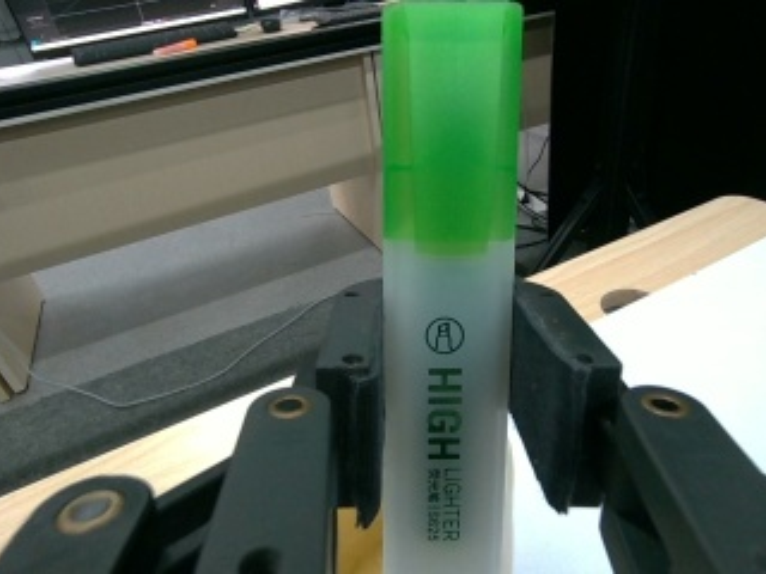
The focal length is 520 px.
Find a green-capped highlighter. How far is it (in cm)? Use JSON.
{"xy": [448, 41], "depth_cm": 7.7}
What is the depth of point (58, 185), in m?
1.300
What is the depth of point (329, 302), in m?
1.745
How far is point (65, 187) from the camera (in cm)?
131.0
